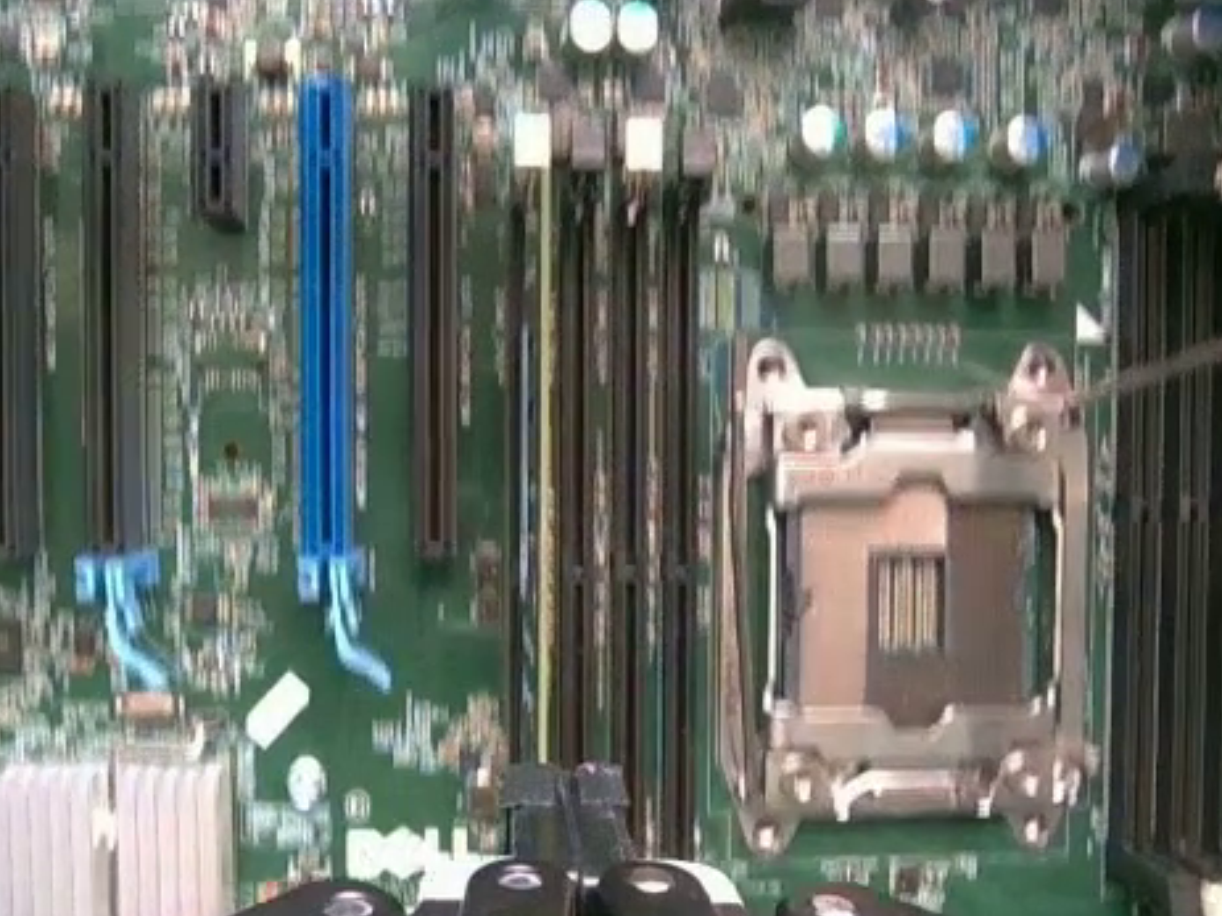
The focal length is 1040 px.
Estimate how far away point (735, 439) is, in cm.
20.4
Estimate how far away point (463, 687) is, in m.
0.21
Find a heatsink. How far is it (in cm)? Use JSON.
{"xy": [109, 853], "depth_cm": 19.7}
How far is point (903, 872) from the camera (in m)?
0.21
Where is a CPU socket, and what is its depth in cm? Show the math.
Pixel: (917, 595)
Opposite edges: (904, 395), (908, 818)
Size in the image = √((908 - 904)² + (818 - 395)²) = 423 px
Real size ≈ 8.5 cm
Depth = focal length × real size / size in the image = 1040 × 8.5 / 423 = 20.9 cm
